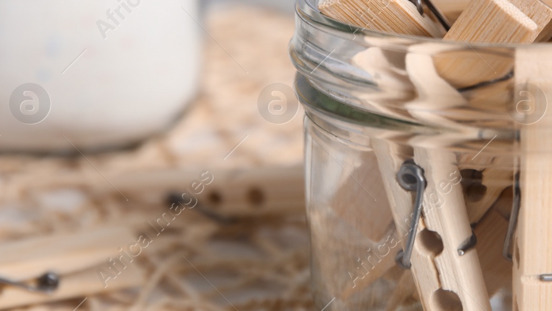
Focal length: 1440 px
In this image, the depth of the metal spring of clothespin at (418,187) is roughly 28.0 cm.
